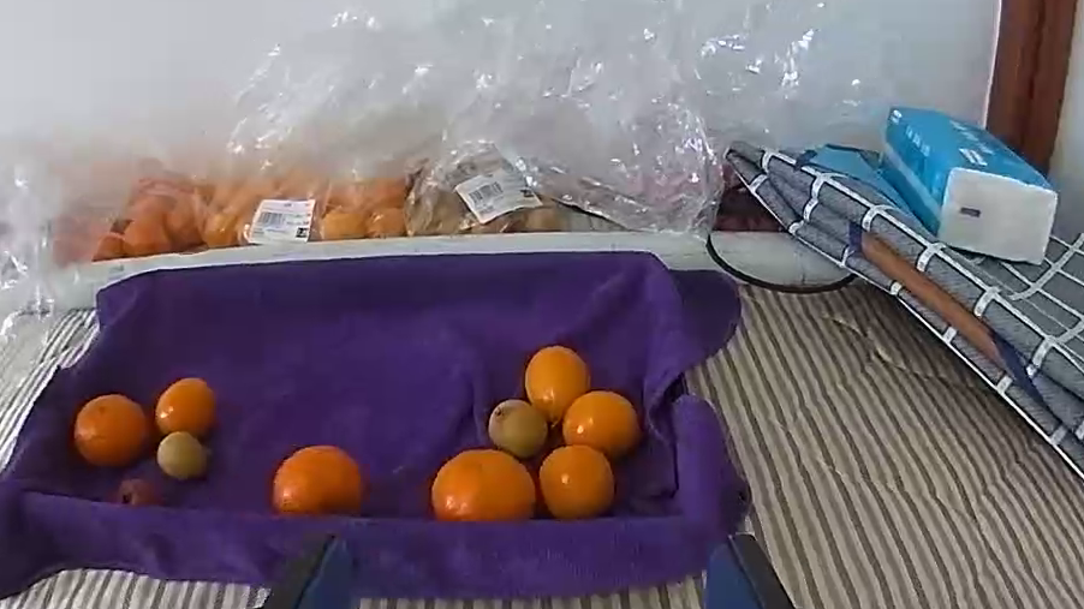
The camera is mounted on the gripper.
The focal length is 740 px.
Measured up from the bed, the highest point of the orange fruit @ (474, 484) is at 4.0 cm.
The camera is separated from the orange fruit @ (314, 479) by 30.4 cm.
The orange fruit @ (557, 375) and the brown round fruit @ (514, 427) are 3.8 cm apart.
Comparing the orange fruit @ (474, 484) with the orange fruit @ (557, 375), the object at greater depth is the orange fruit @ (557, 375).
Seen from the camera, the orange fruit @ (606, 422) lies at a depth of 32.9 cm.
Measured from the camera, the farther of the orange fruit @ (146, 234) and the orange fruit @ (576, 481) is the orange fruit @ (146, 234).
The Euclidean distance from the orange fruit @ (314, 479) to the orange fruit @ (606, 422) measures 13.0 cm.
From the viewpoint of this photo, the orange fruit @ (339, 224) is 49.9 cm away.
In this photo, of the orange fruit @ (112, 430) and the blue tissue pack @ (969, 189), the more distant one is the blue tissue pack.
